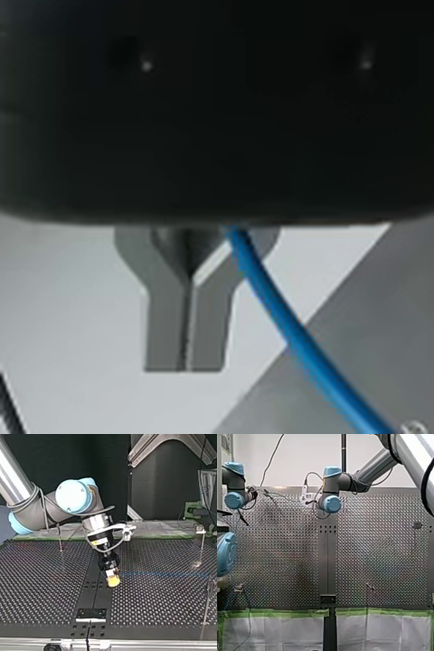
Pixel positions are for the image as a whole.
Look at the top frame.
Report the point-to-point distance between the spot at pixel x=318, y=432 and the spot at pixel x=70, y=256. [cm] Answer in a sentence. The distance separating the spot at pixel x=318, y=432 and the spot at pixel x=70, y=256 is roughly 143 centimeters.
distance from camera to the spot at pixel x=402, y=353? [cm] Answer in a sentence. From where the picture was taken, the spot at pixel x=402, y=353 is about 28 centimeters away.
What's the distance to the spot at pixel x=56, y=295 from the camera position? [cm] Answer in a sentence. The image puts the spot at pixel x=56, y=295 at a depth of 157 centimeters.
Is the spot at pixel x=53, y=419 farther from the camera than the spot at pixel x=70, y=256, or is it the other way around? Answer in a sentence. Between the spot at pixel x=53, y=419 and the spot at pixel x=70, y=256, the one lying at greater depth is the spot at pixel x=70, y=256.
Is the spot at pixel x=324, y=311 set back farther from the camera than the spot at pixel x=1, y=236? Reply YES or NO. NO.
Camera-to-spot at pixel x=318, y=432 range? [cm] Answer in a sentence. The distance between the lens and the spot at pixel x=318, y=432 is 26 centimeters.
